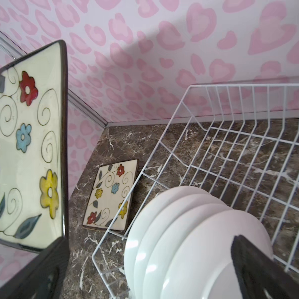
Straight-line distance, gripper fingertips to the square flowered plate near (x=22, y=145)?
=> 0.211 m from the fingertips.
